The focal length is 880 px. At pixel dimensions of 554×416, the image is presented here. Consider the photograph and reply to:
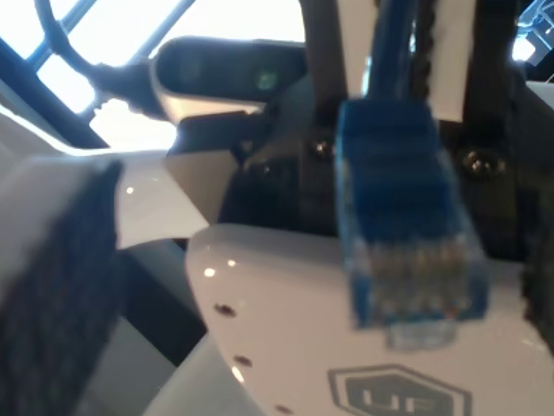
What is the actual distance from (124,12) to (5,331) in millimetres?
2591

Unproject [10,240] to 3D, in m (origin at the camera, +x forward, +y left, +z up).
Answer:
(0.111, 0.032, -0.004)

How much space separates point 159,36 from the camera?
2.62m

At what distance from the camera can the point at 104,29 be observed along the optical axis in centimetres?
261.2

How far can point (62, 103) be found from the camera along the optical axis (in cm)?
271.0

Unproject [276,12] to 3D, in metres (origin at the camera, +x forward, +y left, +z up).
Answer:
(2.668, 0.002, 0.595)

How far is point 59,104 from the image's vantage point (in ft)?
8.87

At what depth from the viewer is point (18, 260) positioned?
0.355 ft

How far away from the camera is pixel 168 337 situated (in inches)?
101.69

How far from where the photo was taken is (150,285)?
8.467 feet

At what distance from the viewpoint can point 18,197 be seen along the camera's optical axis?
122 millimetres

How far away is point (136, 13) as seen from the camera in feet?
8.51

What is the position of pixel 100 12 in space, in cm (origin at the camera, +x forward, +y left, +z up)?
(259.3, 51.1, 56.8)
